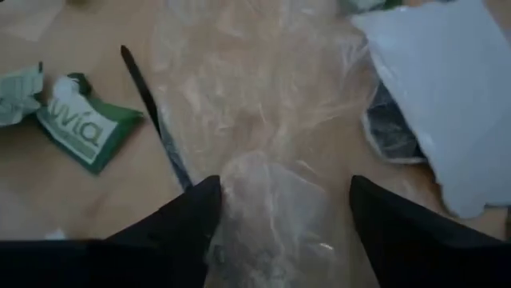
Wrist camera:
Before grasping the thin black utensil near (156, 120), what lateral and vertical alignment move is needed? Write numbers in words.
Five centimetres to the left, three centimetres up.
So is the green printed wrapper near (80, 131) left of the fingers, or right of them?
Left.
